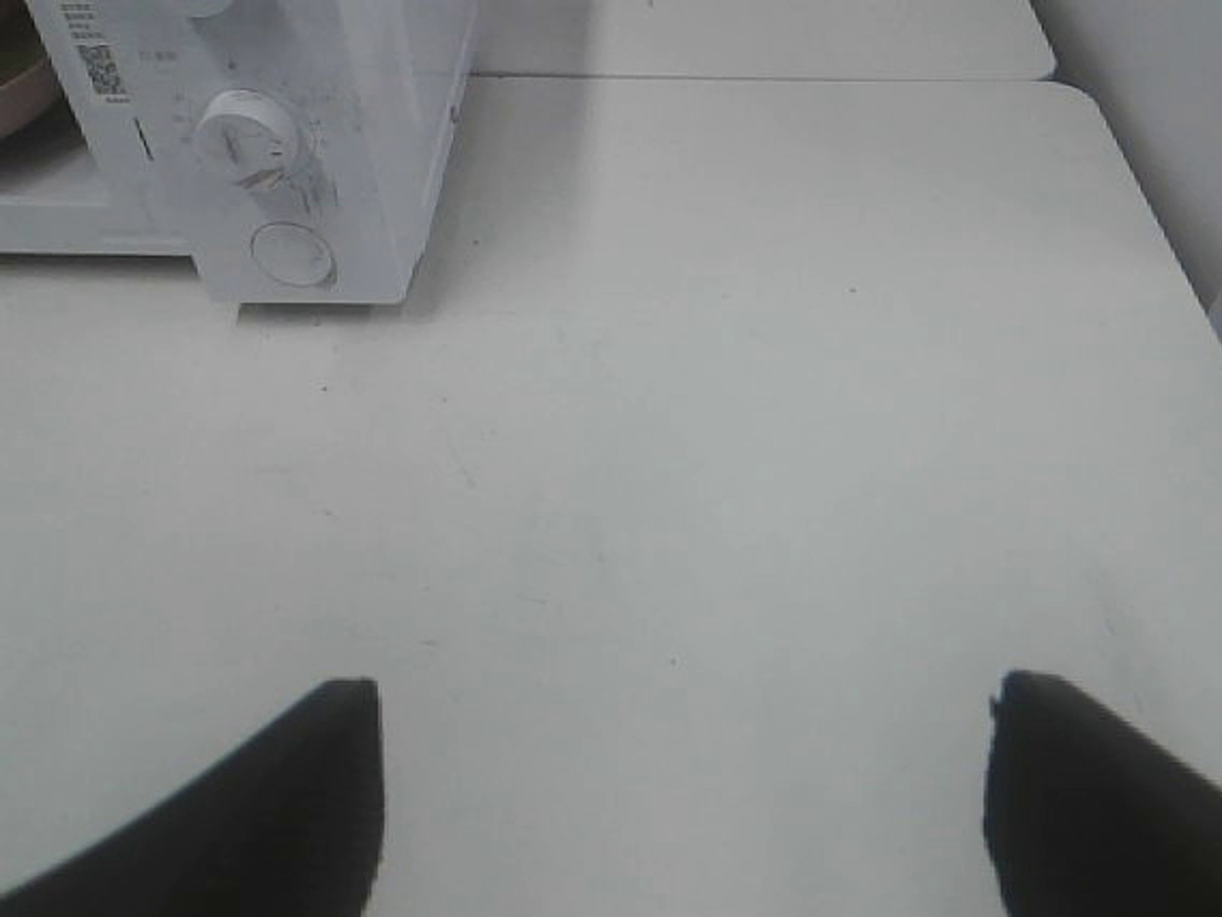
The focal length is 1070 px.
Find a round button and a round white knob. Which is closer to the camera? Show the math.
Round button: at (293, 256), depth ~ 49.2 cm
Round white knob: at (245, 140), depth ~ 43.0 cm
Comparison: 43.0 < 49.2
Closer: round white knob
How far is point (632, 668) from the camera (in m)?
0.401
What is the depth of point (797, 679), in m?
0.398
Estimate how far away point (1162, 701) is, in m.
0.396
